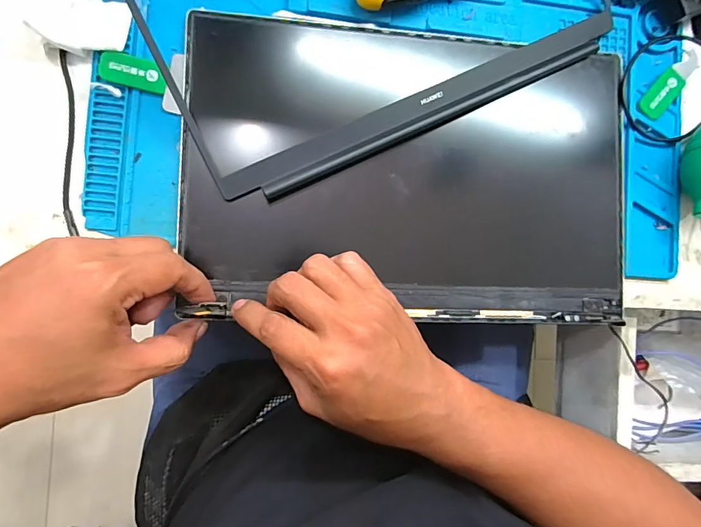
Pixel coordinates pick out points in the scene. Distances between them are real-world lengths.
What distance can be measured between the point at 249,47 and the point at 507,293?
0.646 m

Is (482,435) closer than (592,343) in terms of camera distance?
Yes

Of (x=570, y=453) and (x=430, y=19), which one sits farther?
(x=430, y=19)

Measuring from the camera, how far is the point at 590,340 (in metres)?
0.416

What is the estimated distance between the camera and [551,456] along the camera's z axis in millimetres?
276

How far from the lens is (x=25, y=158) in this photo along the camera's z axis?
0.960 ft

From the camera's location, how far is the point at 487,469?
0.270m

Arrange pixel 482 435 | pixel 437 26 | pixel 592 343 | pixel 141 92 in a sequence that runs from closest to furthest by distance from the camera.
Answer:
pixel 482 435 < pixel 141 92 < pixel 437 26 < pixel 592 343

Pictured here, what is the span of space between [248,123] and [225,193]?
1.781ft

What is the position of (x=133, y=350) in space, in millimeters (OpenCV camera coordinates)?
(-123, 49, 229)

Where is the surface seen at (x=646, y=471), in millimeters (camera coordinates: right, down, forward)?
(206, 145, 288)

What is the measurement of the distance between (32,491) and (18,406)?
108.6 centimetres

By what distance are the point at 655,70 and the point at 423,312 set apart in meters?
0.300

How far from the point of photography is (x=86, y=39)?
283mm

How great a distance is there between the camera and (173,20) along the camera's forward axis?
299 mm

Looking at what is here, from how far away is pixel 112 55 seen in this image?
0.941 feet

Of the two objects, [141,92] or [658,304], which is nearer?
[141,92]

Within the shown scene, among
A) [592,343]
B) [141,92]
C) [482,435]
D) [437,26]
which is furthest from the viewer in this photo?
[592,343]

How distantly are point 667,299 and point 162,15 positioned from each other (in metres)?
0.469

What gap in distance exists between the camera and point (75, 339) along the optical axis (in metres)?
0.198

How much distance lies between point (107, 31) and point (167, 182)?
0.379ft

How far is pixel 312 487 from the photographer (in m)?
0.280

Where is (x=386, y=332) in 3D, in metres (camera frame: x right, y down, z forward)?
(0.022, 0.042, 0.250)
